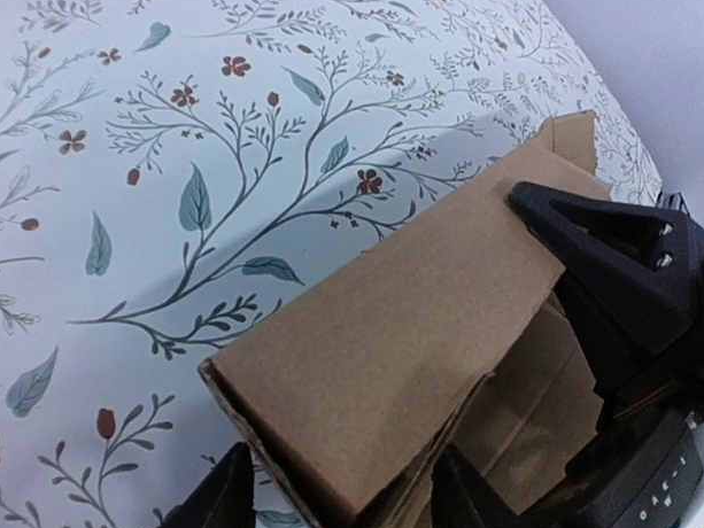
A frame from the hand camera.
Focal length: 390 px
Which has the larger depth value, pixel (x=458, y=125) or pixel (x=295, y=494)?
pixel (x=458, y=125)

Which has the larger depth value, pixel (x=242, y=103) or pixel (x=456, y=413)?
pixel (x=242, y=103)

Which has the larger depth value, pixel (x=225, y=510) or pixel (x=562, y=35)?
pixel (x=562, y=35)

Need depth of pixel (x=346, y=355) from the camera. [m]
0.089 meters

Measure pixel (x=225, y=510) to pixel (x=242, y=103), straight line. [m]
0.176 meters

